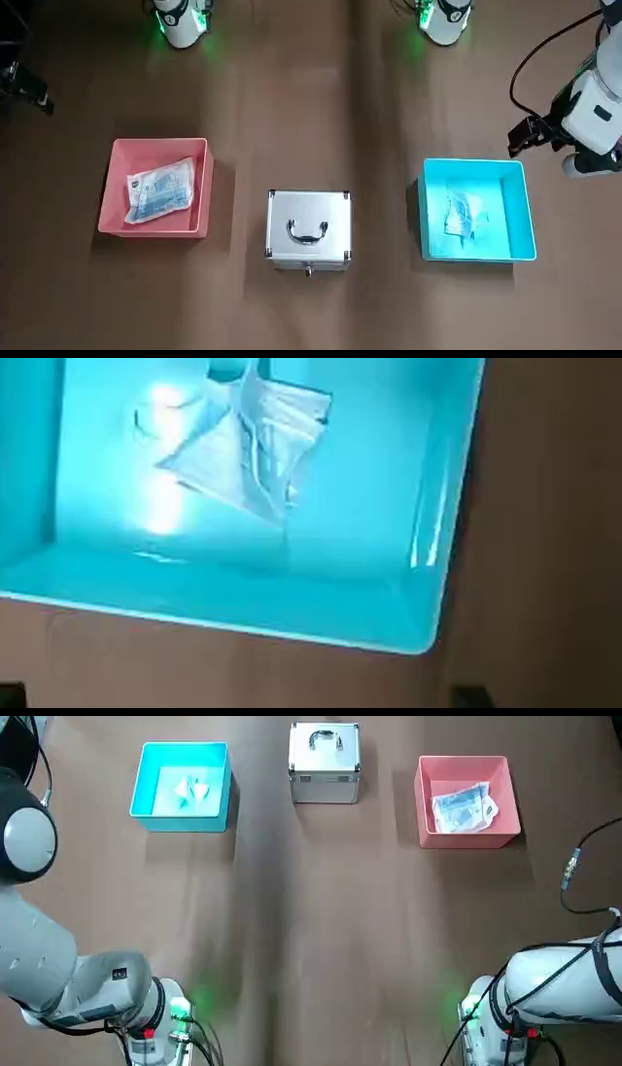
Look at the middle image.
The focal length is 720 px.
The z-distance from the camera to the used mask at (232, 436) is 51.6 cm.
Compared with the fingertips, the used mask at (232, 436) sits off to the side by 3.3 cm to the left.
